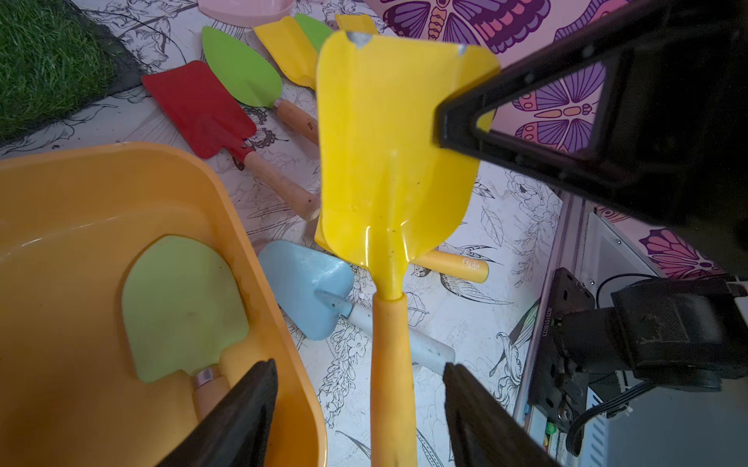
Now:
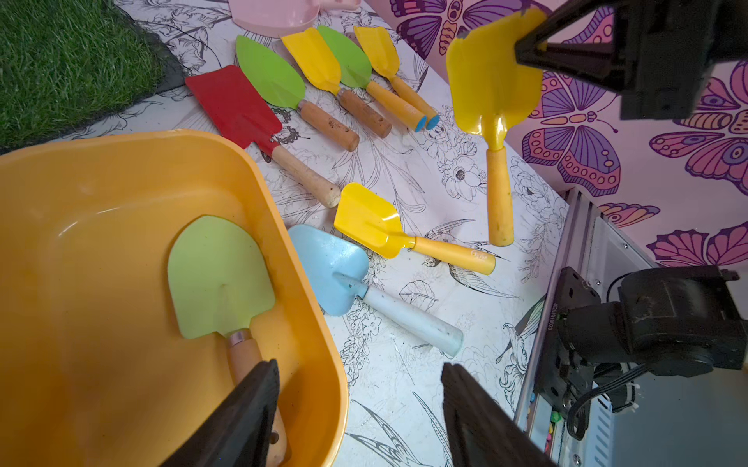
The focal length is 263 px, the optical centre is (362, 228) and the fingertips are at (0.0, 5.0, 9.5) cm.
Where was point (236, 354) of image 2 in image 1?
[203, 396]
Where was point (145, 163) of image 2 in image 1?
[88, 182]
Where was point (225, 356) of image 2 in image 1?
[191, 399]
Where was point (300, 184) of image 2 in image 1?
[277, 193]
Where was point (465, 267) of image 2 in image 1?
[457, 276]
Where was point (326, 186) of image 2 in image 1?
[304, 198]
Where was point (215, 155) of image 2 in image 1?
[174, 169]
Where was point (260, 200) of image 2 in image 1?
[225, 217]
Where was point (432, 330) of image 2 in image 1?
[422, 351]
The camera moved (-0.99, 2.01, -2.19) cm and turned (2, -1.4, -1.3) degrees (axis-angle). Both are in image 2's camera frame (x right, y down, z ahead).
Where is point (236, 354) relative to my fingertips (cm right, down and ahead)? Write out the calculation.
Match in image 1: (203, 396)
Lens distortion: small
With the camera's turn undone = (203, 396) rotated by (-2, 1.4, 1.3) degrees = (204, 403)
Disparity in y = 403 - 354 = 49 px
Pixels from centre = 403 - 228 = 175 px
Depth = (focal length * move down - pixels from centre * move ahead) / disparity = (263 * 2.01 - 175 * (-2.19)) / 49 = (528.63 - (-383.25)) / 49 = 911.88 / 49 = 18.6 cm
Right of the camera: about -8.8 cm
Down from the camera: about 8.3 cm
From the fingertips = (right, down, depth) - fingertips = (-8.8, 8.3, 18.6) - (0.0, 5.0, 9.5) = (-8.8, 3.3, 9.1) cm
Would closing now pinch that exact spot? no
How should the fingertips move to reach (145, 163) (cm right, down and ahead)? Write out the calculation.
Match in image 1: (88, 182)
Lens distortion: small
With the camera's turn undone = (88, 182) rotated by (-2, 1.4, 1.3) degrees = (104, 186)
Disparity in x = 104 - 145 = -41 px
Pixels from centre = 104 - 362 = -258 px
Depth = (focal length * move right - pixels from centre * move ahead) / disparity = (263 * (-0.99) - (-258) * (-2.19)) / (-41) = (-260.37 - 565.02) / (-41) = -825.39 / (-41) = 20.1 cm
Right of the camera: about -16.5 cm
Down from the camera: about -4.7 cm
From the fingertips = (right, down, depth) - fingertips = (-16.5, -4.7, 20.1) - (0.0, 5.0, 9.5) = (-16.5, -9.7, 10.6) cm
Would closing now pinch that exact spot? no
